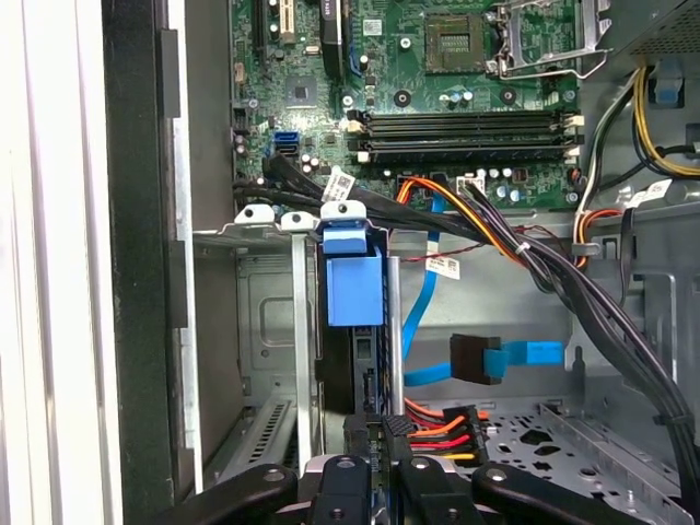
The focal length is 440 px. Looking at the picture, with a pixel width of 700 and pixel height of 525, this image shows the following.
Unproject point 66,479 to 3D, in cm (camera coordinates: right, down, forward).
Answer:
(-21.9, 16.4, 33.2)

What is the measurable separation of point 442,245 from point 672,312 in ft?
0.484

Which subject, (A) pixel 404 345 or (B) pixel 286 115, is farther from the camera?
(B) pixel 286 115

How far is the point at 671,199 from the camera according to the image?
229 mm

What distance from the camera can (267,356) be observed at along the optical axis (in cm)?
32.4

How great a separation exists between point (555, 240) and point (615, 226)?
53 millimetres

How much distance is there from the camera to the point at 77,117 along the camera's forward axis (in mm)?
328

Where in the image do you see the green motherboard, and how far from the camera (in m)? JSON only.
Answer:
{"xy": [436, 66], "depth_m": 0.307}

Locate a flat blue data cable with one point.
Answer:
[524,353]

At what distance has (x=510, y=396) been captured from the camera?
1.082 feet

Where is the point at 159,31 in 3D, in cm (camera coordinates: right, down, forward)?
(-6.8, -8.5, 15.3)

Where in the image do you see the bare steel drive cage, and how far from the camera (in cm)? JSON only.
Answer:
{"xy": [263, 329], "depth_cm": 32.4}

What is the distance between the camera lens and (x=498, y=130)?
301 millimetres

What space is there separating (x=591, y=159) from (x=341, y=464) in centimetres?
29.2

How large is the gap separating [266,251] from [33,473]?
252mm

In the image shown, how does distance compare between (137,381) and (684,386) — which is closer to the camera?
(137,381)

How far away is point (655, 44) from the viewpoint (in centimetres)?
26.5

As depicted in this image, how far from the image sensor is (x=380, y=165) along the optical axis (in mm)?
304

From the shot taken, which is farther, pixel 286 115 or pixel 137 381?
pixel 286 115

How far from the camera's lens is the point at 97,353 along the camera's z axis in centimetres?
33.0
